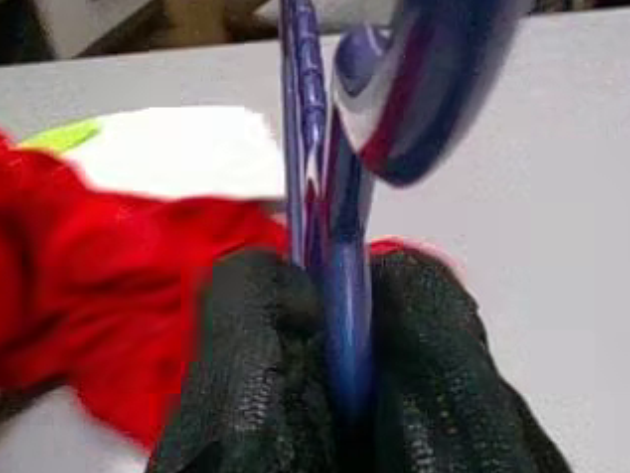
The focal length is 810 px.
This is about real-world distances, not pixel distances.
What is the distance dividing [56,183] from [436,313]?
0.989 ft

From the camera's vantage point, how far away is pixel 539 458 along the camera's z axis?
66 mm

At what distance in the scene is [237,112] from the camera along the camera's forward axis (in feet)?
1.852

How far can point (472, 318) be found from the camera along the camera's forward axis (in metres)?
0.078

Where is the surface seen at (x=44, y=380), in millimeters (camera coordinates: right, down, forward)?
(-124, 66, 364)

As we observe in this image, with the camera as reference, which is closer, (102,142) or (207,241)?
(207,241)

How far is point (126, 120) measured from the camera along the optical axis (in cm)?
59.2

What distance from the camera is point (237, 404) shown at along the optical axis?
0.211 feet

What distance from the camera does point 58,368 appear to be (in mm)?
342

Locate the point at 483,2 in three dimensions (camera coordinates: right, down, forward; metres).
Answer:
(0.013, -0.018, 0.064)

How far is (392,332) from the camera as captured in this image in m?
0.074

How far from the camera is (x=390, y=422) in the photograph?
0.218ft

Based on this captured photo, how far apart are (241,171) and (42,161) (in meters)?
0.153

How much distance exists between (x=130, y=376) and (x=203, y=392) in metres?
0.283

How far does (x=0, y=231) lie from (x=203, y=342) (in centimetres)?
24.6

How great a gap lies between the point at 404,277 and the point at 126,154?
0.485 meters

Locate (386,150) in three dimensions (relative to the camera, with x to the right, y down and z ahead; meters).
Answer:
(0.005, -0.007, 0.062)

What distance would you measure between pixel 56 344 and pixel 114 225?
56 millimetres

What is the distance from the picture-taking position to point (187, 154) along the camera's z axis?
0.526 meters
